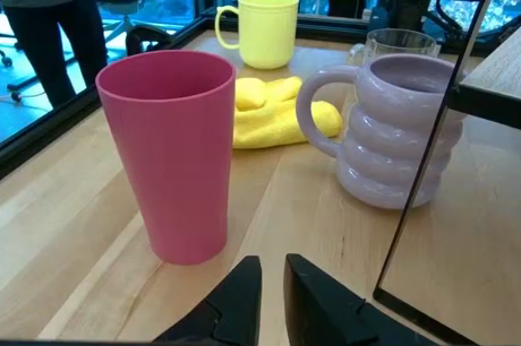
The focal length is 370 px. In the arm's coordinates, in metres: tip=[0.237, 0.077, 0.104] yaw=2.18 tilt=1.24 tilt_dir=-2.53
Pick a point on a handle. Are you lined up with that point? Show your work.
Handle: pixel (341, 72)
Going straight down, the gripper lands: below the picture
Offset right in the picture ≈ 0.070 m
Offset up in the picture ≈ 0.219 m
Picture right, in the arm's axes = (cos(yaw), sin(yaw)) = (cos(2.18), sin(2.18)) = (-0.572, 0.820)
Picture up, in the arm's axes = (-sin(yaw), cos(yaw)) = (-0.820, -0.572)
Move = offset right × picture right + offset up × picture up = 0.070 × (-0.572, 0.820) + 0.219 × (-0.820, -0.572) = (-0.220, -0.068) m
Goal = tip + move = (0.237, 0.077) + (-0.220, -0.068) = (0.017, 0.009) m
Distance to move = √((-0.220)² + (-0.068)²) = 0.230 m
Lined up (within 0.02 m)? 0.230 ≥ 0.02, so no
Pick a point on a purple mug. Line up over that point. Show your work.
Purple mug: pixel (389, 103)
Going straight down, the gripper lands: below the picture
Offset right in the picture ≈ 0.092 m
Offset up in the picture ≈ 0.166 m
Picture right, in the arm's axes = (cos(yaw), sin(yaw)) = (cos(2.18), sin(2.18)) = (-0.572, 0.820)
Picture up, in the arm's axes = (-sin(yaw), cos(yaw)) = (-0.820, -0.572)
Move = offset right × picture right + offset up × picture up = 0.092 × (-0.572, 0.820) + 0.166 × (-0.820, -0.572) = (-0.189, -0.020) m
Goal = tip + move = (0.237, 0.077) + (-0.189, -0.020) = (0.048, 0.057) m
Distance to move = √((-0.189)² + (-0.020)²) = 0.190 m
Lined up already (within 0.02 m)? 0.190 ≥ 0.02, so no
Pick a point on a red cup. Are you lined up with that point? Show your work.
Red cup: pixel (164, 88)
Going straight down, the gripper lands: below the picture
Offset right in the picture ≈ -0.060 m
Offset up in the picture ≈ 0.159 m
Picture right, in the arm's axes = (cos(yaw), sin(yaw)) = (cos(2.18), sin(2.18)) = (-0.572, 0.820)
Picture up, in the arm's axes = (-sin(yaw), cos(yaw)) = (-0.820, -0.572)
Move = offset right × picture right + offset up × picture up = -0.060 × (-0.572, 0.820) + 0.159 × (-0.820, -0.572) = (-0.096, -0.140) m
Goal = tip + move = (0.237, 0.077) + (-0.096, -0.140) = (0.141, -0.063) m
Distance to move = √((-0.096)² + (-0.140)²) = 0.170 m
Lined up (within 0.02 m)? 0.170 ≥ 0.02, so no
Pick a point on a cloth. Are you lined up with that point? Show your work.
Cloth: pixel (265, 100)
Going straight down, the gripper lands: below the picture
Offset right in the picture ≈ 0.018 m
Offset up in the picture ≈ 0.341 m
Picture right, in the arm's axes = (cos(yaw), sin(yaw)) = (cos(2.18), sin(2.18)) = (-0.572, 0.820)
Picture up, in the arm's axes = (-sin(yaw), cos(yaw)) = (-0.820, -0.572)
Move = offset right × picture right + offset up × picture up = 0.018 × (-0.572, 0.820) + 0.341 × (-0.820, -0.572) = (-0.290, -0.180) m
Goal = tip + move = (0.237, 0.077) + (-0.290, -0.180) = (-0.053, -0.103) m
Distance to move = √((-0.290)² + (-0.180)²) = 0.341 m
Lined up (within 0.02 m)? 0.341 ≥ 0.02, so no
